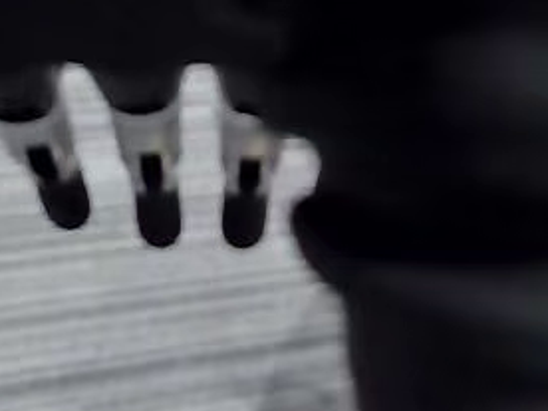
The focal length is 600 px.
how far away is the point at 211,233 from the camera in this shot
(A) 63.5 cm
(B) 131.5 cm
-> A
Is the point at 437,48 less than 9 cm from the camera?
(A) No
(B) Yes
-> B
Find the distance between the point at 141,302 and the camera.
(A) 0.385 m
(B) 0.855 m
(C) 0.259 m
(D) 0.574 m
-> D
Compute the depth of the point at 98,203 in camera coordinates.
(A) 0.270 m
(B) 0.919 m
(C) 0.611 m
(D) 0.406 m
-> C
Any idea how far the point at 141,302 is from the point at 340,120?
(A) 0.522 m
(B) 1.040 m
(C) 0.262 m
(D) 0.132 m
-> A
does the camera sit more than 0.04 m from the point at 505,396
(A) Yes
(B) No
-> A
